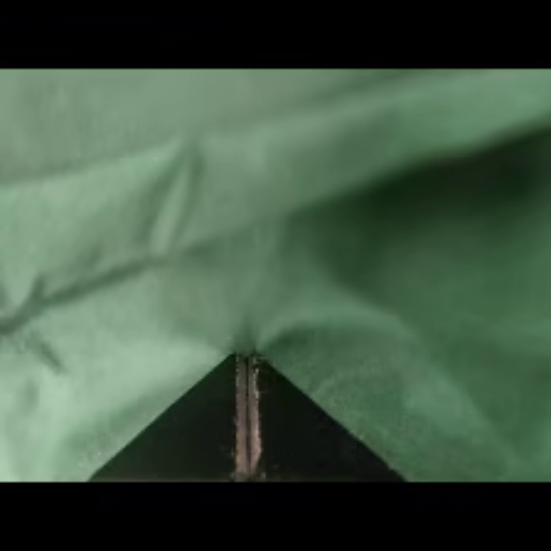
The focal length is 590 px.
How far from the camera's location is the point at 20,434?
17.0 centimetres

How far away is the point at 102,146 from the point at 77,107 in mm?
11

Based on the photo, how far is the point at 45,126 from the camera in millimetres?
150

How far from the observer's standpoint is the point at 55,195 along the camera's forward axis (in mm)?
157

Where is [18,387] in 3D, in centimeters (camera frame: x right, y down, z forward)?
(-6.8, 2.9, 16.8)

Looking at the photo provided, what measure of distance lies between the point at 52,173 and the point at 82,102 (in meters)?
0.020

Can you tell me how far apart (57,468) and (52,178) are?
0.084 meters

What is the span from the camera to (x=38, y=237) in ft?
0.522

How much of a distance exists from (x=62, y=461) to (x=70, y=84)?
10.5 cm

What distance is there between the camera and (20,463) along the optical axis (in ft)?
0.559

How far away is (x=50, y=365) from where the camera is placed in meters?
0.170

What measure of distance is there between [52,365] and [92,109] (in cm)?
7.2

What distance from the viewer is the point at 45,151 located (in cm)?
15.2

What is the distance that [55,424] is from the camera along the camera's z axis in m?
0.171

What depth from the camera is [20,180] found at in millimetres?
153

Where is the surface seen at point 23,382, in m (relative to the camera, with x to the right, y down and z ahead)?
(-0.066, 0.028, 0.168)

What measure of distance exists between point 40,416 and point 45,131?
0.080 m

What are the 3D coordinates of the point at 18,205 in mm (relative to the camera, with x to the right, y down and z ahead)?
(-63, -21, 155)
